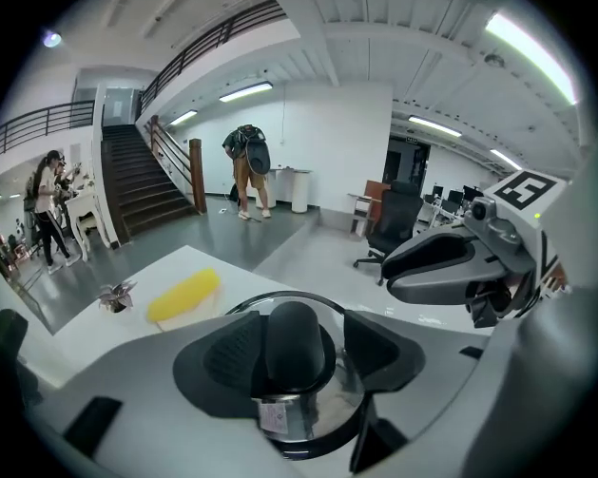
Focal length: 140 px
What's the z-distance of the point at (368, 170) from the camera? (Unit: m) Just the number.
2.27
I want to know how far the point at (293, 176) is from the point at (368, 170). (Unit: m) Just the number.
1.34
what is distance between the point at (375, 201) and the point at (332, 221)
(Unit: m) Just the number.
0.86
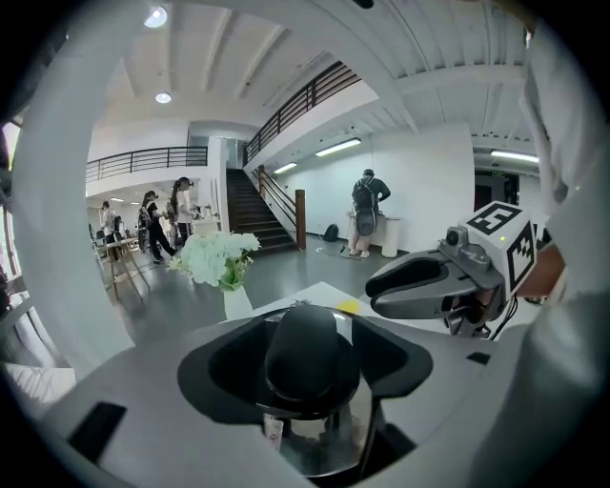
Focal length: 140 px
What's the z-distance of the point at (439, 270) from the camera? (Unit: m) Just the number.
0.14
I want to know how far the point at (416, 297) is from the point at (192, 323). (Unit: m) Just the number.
1.67
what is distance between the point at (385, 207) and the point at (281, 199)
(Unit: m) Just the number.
2.39
